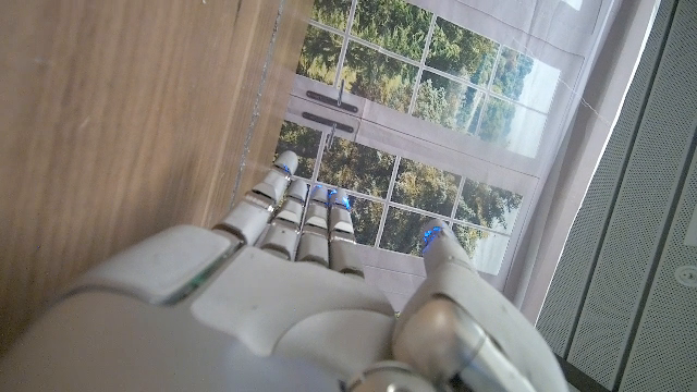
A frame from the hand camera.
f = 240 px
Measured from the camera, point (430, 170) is 649 mm away.
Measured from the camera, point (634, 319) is 1014 mm away.
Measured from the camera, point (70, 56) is 79 mm away.
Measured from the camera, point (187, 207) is 195 mm away.
